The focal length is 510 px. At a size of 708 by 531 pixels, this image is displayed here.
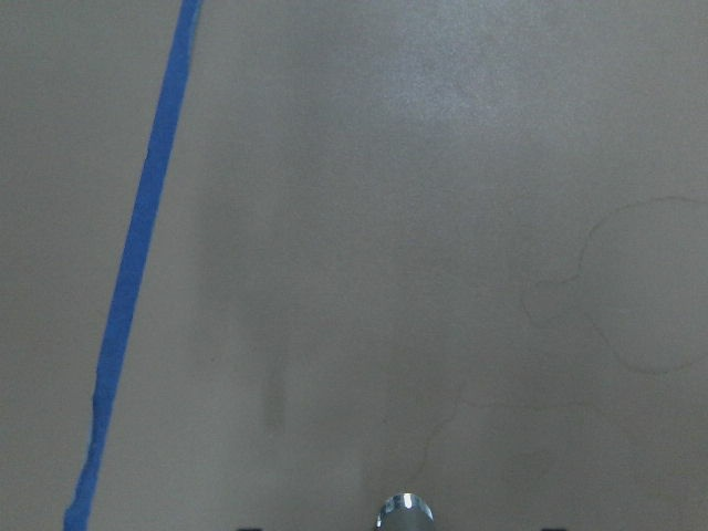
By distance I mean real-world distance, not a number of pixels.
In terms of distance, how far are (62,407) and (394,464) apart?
13.2cm

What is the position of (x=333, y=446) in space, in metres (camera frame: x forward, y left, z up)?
(0.197, 0.008, -0.071)

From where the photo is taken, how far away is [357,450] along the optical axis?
0.197 meters

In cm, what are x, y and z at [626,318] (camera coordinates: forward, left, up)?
(19.9, -10.6, -2.1)

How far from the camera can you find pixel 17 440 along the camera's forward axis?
0.200 metres

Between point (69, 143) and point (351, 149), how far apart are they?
115 mm

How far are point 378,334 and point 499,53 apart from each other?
12.2 centimetres

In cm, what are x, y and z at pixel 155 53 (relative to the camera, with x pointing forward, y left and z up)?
(20.9, 8.1, 8.6)

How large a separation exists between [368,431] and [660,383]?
0.114 meters

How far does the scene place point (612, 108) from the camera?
0.203 meters

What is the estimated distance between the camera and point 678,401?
19.6cm

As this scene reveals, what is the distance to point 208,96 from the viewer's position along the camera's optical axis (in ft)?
0.679

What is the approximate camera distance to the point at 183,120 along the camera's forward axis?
0.207 meters

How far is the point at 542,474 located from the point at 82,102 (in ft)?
0.771

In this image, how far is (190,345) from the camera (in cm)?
20.1

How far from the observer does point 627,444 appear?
195 millimetres

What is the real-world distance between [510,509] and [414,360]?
67 millimetres

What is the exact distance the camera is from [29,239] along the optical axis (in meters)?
0.205
